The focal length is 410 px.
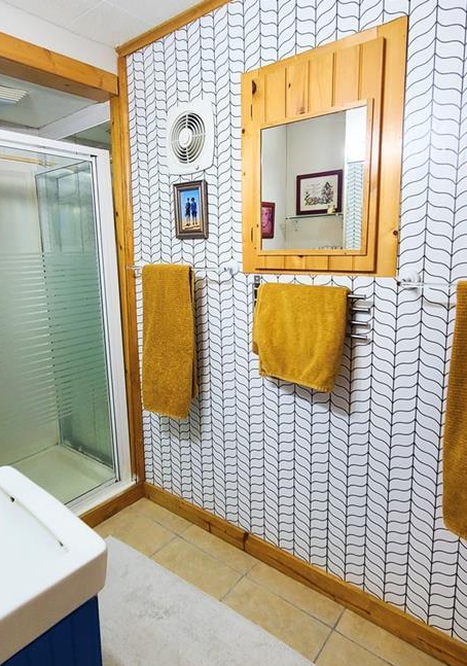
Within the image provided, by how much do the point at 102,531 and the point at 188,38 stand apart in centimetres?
227

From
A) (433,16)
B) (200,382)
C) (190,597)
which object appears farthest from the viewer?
(200,382)

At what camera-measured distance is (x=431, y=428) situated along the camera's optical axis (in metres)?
1.32

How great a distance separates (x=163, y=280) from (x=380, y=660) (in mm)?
1639

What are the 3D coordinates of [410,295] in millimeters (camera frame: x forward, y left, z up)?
(1306, -561, 117)

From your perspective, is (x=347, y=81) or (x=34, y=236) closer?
(x=347, y=81)

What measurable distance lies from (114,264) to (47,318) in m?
0.43

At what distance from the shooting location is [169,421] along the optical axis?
6.98 feet

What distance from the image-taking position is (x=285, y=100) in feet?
4.80

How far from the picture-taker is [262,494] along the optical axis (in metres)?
1.82

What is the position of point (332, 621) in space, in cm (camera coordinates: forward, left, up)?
(157, -37, -108)

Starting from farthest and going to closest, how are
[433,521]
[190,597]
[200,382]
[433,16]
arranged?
[200,382], [190,597], [433,521], [433,16]

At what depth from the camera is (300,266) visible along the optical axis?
4.97 ft

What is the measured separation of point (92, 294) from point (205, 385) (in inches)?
30.2

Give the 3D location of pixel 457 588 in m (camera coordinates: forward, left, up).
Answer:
(1.34, -0.72, -0.82)

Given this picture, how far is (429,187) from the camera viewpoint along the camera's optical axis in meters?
1.23

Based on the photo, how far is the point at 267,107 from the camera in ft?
4.96

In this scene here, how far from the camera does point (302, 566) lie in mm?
1726

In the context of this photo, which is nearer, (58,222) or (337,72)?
(337,72)

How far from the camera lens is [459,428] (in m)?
1.20

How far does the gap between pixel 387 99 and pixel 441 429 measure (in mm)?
1038

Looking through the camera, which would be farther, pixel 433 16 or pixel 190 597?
pixel 190 597

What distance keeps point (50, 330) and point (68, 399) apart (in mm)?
387
